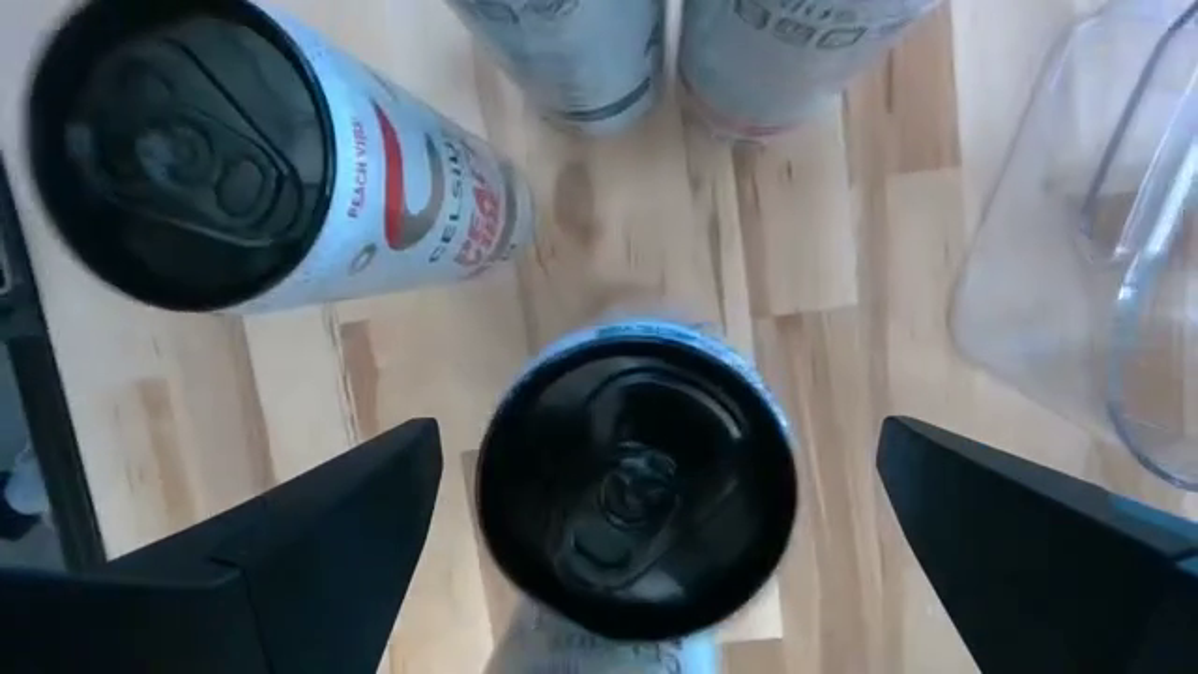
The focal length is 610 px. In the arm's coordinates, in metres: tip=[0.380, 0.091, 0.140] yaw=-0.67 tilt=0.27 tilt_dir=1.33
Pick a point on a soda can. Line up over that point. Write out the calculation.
Soda can: at (639, 502)
Going straight down, the gripper lands at: (668, 439)
Error right in the picture ≈ -0.005 m
Error up in the picture ≈ -0.008 m
Picture right, in the arm's axes = (cos(yaw), sin(yaw)) = (cos(-0.67), sin(-0.67)) = (0.784, -0.621)
Picture up, in the arm's axes = (-sin(yaw), cos(yaw)) = (0.621, 0.784)
Move = error right × picture right + error up × picture up = -0.005 × (0.784, -0.621) + (-0.008) × (0.621, 0.784) = (-0.009, -0.003) m
Target = tip + move = (0.380, 0.091) + (-0.009, -0.003) = (0.371, 0.088) m
Distance to move = √((-0.009)² + (-0.003)²) = 0.009 m
Lined up to begin with (within 0.02 m)? 0.009 < 0.02, so yes
